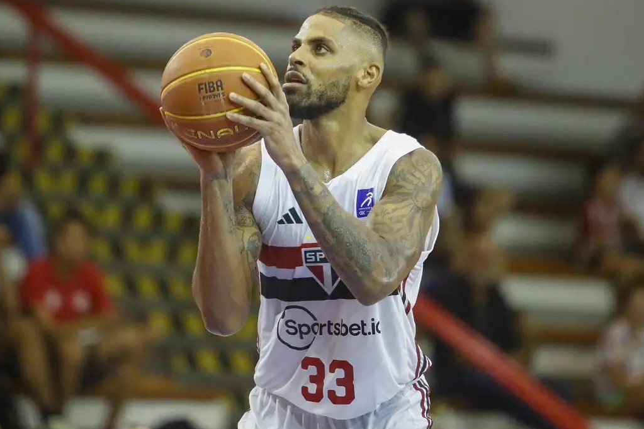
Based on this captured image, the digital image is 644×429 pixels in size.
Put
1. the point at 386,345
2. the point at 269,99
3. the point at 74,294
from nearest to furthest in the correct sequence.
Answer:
the point at 269,99
the point at 386,345
the point at 74,294

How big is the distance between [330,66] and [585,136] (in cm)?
1491

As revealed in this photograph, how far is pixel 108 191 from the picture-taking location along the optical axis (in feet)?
55.5

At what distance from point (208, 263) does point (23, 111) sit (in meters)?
10.1

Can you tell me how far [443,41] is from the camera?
73.0 ft

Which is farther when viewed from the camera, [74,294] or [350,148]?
[74,294]

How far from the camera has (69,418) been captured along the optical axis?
12.7 m

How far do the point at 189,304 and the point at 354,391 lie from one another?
345 inches

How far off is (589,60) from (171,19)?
4.99 metres

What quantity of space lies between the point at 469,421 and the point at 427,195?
282 inches

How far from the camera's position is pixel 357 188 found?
681 centimetres

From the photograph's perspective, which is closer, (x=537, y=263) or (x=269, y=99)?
(x=269, y=99)

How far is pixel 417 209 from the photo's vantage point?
647cm

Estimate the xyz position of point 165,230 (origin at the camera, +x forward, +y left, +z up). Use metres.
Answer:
(16.61, 1.28, -0.13)

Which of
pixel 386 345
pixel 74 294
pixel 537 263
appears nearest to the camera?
pixel 386 345

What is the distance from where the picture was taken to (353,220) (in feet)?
19.7

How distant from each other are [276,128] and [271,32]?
1546 centimetres

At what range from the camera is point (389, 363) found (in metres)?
6.78

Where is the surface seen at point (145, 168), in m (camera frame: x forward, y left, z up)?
(18.60, 1.62, 0.42)

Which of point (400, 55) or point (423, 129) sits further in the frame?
point (400, 55)

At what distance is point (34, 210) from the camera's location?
1416cm

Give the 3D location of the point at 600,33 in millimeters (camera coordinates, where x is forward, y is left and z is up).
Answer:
(22949, -3144, 2045)

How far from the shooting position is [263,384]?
22.8ft
